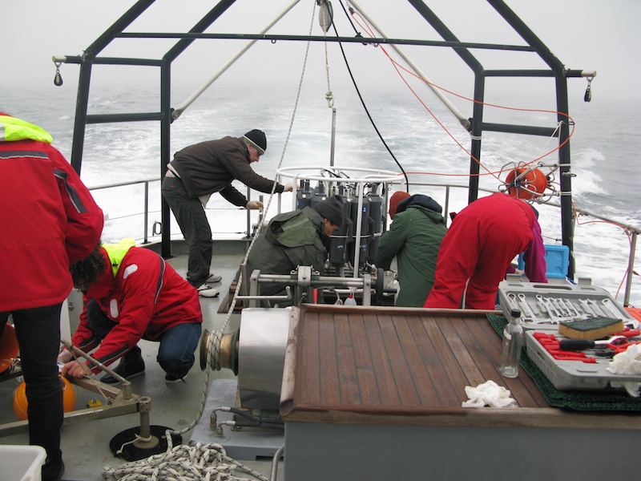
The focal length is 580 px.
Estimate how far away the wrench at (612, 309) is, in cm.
179.8
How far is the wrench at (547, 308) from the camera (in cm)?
182.6
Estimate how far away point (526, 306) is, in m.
1.80
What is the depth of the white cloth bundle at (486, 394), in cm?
136.5
